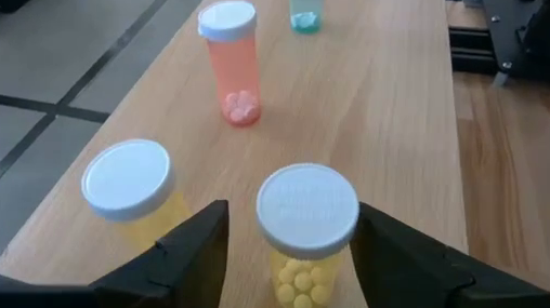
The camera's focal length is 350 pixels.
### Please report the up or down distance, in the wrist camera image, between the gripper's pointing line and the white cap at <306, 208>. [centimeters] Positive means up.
1.4

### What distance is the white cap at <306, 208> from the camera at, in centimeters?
8.7

